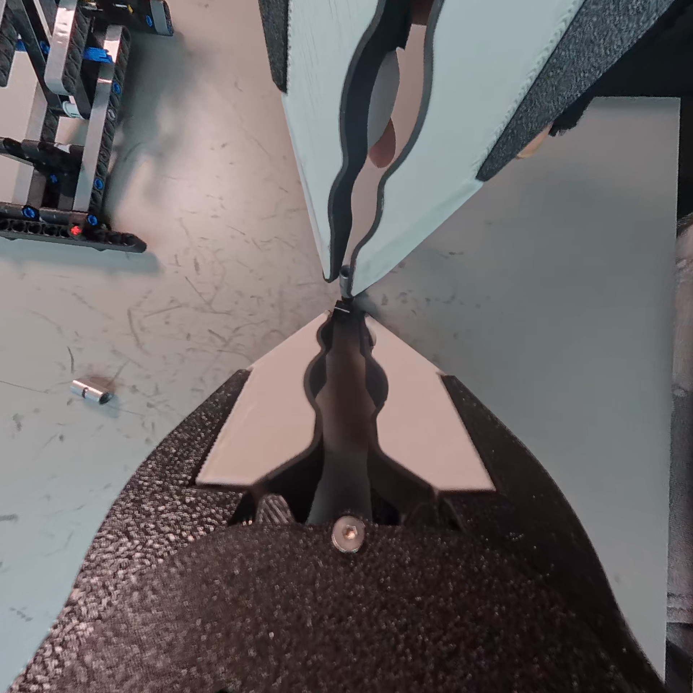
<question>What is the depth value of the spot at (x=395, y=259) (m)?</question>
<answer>0.105 meters.</answer>
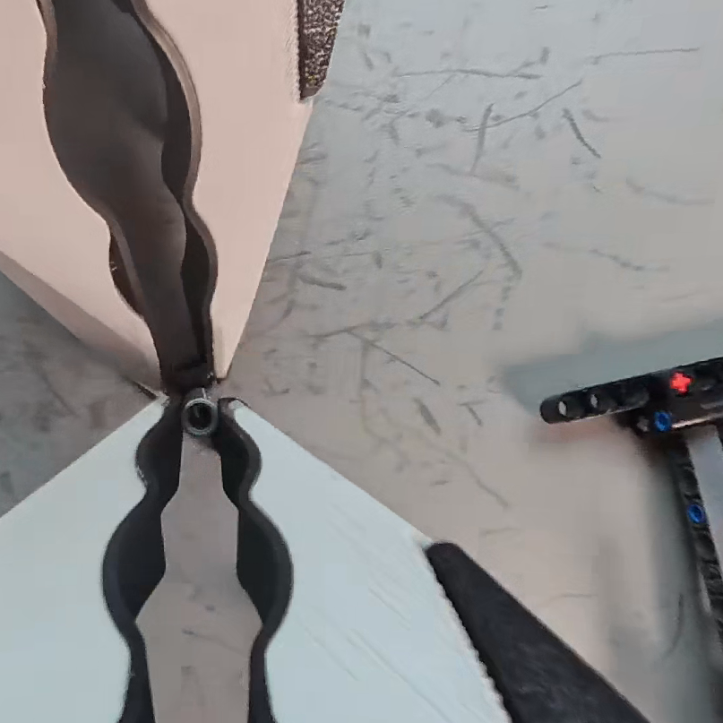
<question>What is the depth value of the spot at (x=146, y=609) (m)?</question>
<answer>0.162 meters.</answer>
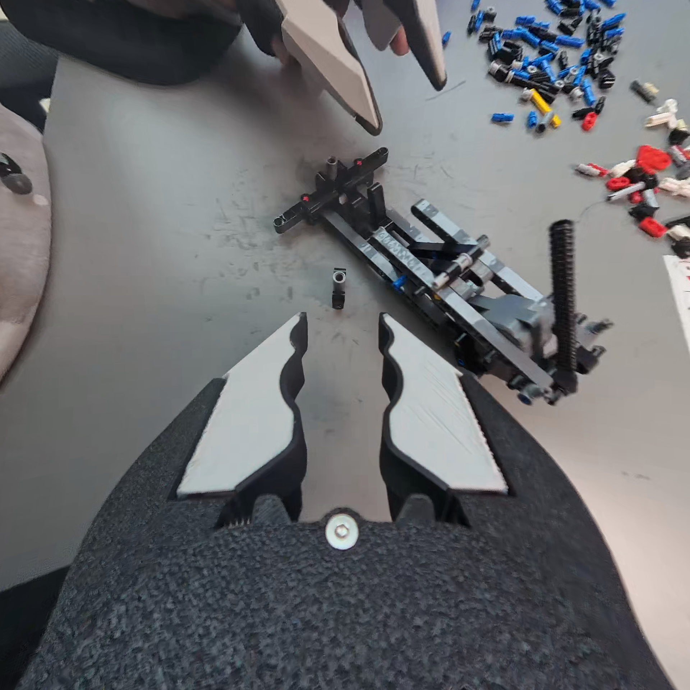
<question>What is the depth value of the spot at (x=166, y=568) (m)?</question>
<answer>0.047 meters.</answer>
